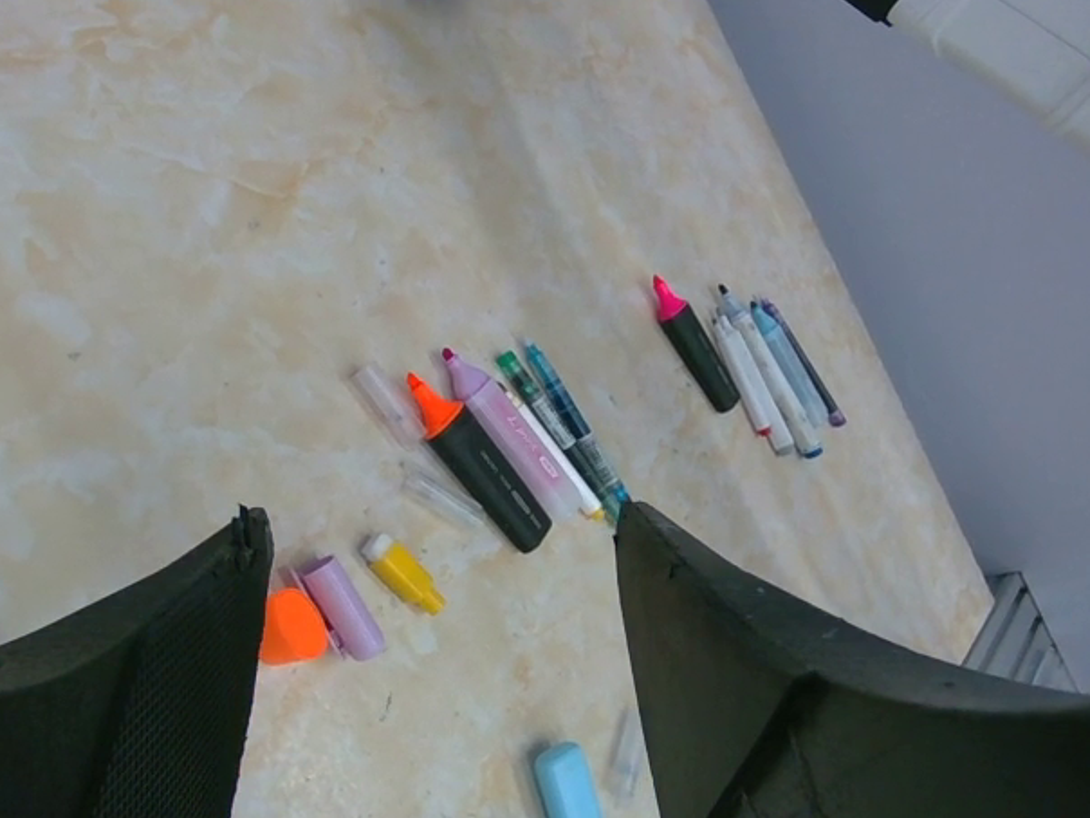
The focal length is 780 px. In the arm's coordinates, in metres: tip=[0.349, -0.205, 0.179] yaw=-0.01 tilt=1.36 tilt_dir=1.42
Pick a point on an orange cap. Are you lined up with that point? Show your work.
Orange cap: pixel (295, 641)
Going straight down, the gripper lands at: (184, 641)
Offset right in the picture ≈ 0.029 m
Offset up in the picture ≈ -0.001 m
Picture right, in the arm's axes = (cos(yaw), sin(yaw)) = (cos(-0.01), sin(-0.01)) = (1.000, -0.010)
Picture up, in the arm's axes = (-sin(yaw), cos(yaw)) = (0.010, 1.000)
Move = offset right × picture right + offset up × picture up = 0.029 × (1.000, -0.010) + (-0.001) × (0.010, 1.000) = (0.029, -0.001) m
Goal = tip + move = (0.349, -0.205) + (0.029, -0.001) = (0.378, -0.206) m
Length of the move = √(0.029² + (-0.001)²) = 0.029 m
Lined up (within 0.02 m)? 0.029 ≥ 0.02, so no
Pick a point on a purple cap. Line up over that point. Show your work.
Purple cap: pixel (322, 578)
Going straight down, the gripper lands at: (184, 641)
Offset right in the picture ≈ 0.041 m
Offset up in the picture ≈ 0.023 m
Picture right, in the arm's axes = (cos(yaw), sin(yaw)) = (cos(-0.01), sin(-0.01)) = (1.000, -0.010)
Picture up, in the arm's axes = (-sin(yaw), cos(yaw)) = (0.010, 1.000)
Move = offset right × picture right + offset up × picture up = 0.041 × (1.000, -0.010) + 0.023 × (0.010, 1.000) = (0.041, 0.023) m
Goal = tip + move = (0.349, -0.205) + (0.041, 0.023) = (0.390, -0.182) m
Length of the move = √(0.041² + 0.023²) = 0.047 m
Lined up already (within 0.02 m)? 0.047 ≥ 0.02, so no
